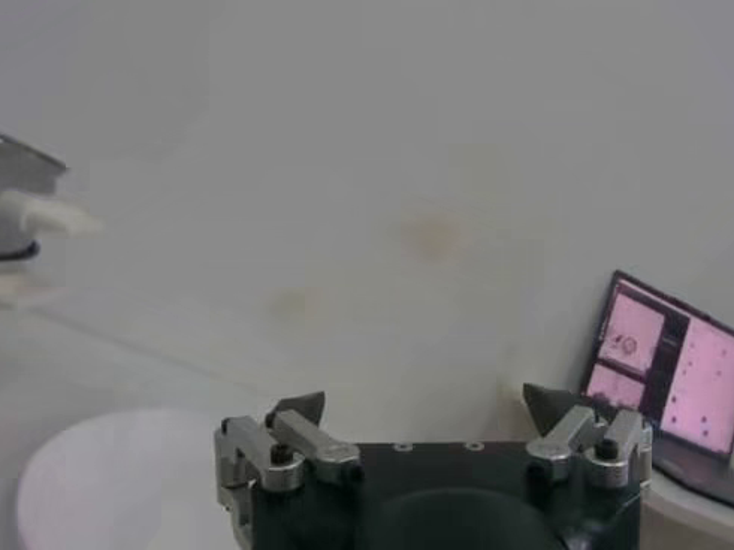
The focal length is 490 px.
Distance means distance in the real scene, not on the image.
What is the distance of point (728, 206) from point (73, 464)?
42.29 inches

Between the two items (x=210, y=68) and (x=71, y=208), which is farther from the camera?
(x=210, y=68)

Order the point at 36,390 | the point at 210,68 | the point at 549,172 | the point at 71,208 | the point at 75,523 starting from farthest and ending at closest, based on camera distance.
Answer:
the point at 549,172 → the point at 210,68 → the point at 36,390 → the point at 71,208 → the point at 75,523

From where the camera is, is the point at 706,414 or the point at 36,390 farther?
the point at 706,414

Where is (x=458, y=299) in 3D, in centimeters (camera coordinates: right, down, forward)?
(15.1, 4.1, 80.1)

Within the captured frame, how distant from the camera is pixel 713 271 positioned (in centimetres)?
88.7

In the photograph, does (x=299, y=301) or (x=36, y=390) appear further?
(x=299, y=301)

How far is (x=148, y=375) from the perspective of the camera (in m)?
0.647

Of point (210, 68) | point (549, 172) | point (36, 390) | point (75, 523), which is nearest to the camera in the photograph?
point (75, 523)

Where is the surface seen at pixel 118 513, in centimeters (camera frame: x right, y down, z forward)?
(-18.2, 17.5, 37.1)

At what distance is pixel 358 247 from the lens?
76.8 cm

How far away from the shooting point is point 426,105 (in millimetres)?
767

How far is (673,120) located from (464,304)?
1.681ft

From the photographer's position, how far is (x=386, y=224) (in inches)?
30.39

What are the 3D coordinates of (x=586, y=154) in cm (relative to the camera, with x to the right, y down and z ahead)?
(37.9, -20.7, 82.2)

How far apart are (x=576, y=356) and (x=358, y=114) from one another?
21.82 inches

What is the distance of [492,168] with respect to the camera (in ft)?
2.605

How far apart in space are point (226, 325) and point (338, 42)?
0.451 meters

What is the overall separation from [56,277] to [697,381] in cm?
107.5

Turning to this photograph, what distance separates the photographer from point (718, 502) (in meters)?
0.547

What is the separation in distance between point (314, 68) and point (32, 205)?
1.616 feet

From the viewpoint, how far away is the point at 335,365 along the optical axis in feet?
2.544

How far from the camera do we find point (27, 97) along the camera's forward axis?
0.698 meters
